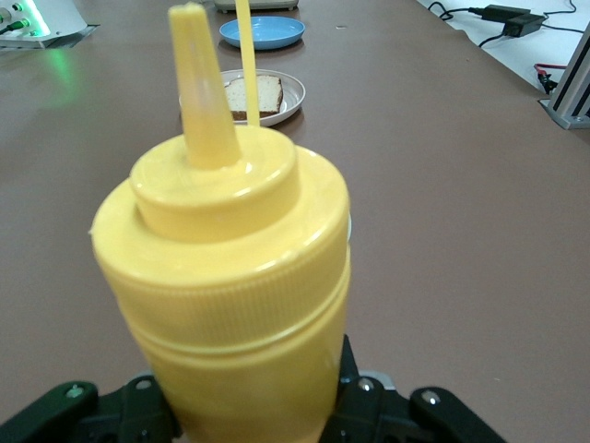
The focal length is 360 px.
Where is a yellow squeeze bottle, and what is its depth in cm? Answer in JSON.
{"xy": [219, 244], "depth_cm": 6.8}
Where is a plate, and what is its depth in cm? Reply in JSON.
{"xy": [273, 32], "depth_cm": 84.5}
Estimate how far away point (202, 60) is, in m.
0.067
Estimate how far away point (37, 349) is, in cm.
27.9
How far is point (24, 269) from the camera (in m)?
0.338
